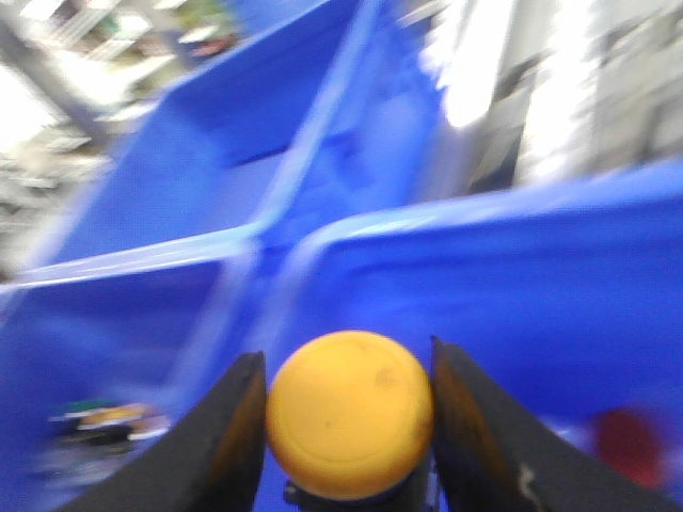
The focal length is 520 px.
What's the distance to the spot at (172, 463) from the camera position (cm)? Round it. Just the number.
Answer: 7
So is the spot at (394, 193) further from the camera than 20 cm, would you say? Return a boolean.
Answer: true
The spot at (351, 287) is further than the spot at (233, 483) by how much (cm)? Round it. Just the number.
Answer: 23
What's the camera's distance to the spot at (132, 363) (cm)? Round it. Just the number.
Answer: 62
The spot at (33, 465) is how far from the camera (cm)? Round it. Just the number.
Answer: 59
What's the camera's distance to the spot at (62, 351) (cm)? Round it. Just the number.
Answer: 62
